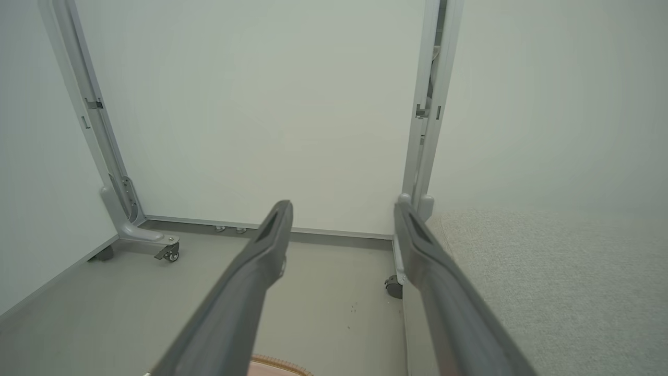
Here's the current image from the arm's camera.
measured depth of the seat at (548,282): 30.4cm.
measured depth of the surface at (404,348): 58.3cm.
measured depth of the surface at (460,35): 59.9cm.
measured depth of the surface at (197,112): 76.6cm.
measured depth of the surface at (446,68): 63.3cm.
